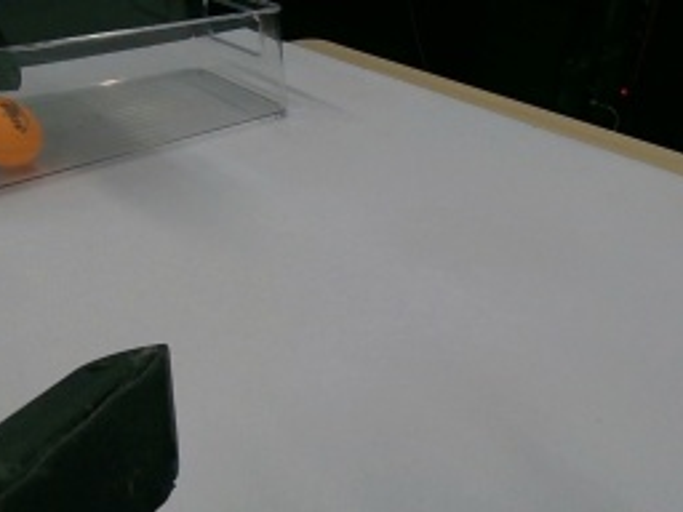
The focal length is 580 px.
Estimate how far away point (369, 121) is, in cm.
46.2
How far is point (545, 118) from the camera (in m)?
0.535
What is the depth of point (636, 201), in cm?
37.1
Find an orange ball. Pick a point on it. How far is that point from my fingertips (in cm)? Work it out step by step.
Where the fingertips would meet: at (445, 353), depth ≈ 11.2 cm
Orange ball: at (1, 126), depth ≈ 34.7 cm
Ahead = object depth - fingertip depth = 34.7 - 11.2 = 23.5 cm
Right of the fingertips ≈ -24.9 cm
Down from the fingertips ≈ -12.3 cm
Total distance = sqrt(ahead^2 + right^2 + down^2) = sqrt(23.5^2 + (-24.9)^2 + (-12.3)^2) = 36.4 cm
